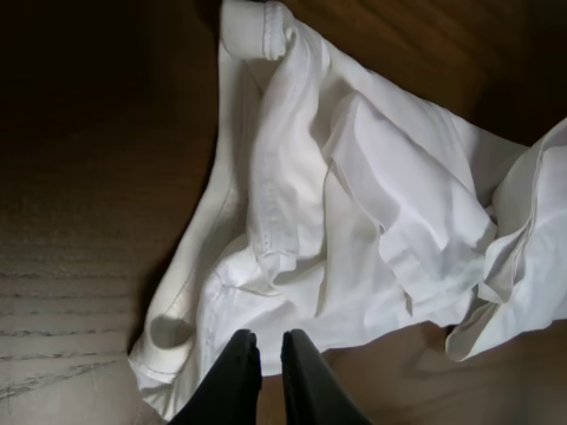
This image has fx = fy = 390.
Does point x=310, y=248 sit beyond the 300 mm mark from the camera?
nope
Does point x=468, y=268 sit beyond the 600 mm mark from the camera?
nope
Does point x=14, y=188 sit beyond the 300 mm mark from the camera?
nope
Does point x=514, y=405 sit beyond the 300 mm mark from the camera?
yep
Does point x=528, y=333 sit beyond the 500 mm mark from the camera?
nope
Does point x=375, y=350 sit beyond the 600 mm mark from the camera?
nope
